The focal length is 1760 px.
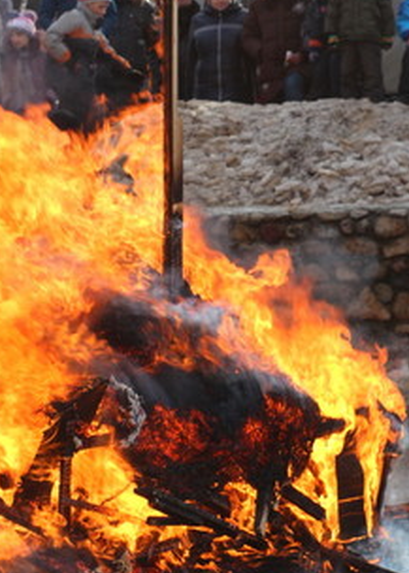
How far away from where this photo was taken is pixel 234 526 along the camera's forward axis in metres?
6.44

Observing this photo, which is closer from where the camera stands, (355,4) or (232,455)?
(232,455)

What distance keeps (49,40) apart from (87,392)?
8.00 metres

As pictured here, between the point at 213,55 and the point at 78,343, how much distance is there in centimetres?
1072

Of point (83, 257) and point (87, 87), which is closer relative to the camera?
point (83, 257)

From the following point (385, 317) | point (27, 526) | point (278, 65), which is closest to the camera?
point (27, 526)

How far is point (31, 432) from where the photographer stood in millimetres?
6499

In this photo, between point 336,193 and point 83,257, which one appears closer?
point 83,257

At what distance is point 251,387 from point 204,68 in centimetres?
1076

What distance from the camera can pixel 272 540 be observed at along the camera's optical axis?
6654mm

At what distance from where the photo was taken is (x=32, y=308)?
6521 mm

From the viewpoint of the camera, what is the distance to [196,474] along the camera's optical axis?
6462 mm

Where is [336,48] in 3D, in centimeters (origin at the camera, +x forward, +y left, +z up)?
(1639, -123, 222)

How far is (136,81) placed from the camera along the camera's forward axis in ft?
47.1

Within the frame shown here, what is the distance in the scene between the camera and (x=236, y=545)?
256 inches

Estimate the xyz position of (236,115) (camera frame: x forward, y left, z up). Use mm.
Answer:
(16270, -298, 1578)

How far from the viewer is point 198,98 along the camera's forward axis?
17414 mm

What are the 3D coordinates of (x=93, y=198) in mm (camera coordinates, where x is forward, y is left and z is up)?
(7389, 467, 368)

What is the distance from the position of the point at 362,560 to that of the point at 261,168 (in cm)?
870

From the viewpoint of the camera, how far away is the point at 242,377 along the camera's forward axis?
656 cm

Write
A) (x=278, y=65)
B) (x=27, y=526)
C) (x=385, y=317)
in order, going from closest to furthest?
(x=27, y=526) < (x=385, y=317) < (x=278, y=65)

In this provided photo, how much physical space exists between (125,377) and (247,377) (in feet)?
1.61

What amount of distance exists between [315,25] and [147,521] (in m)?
10.5
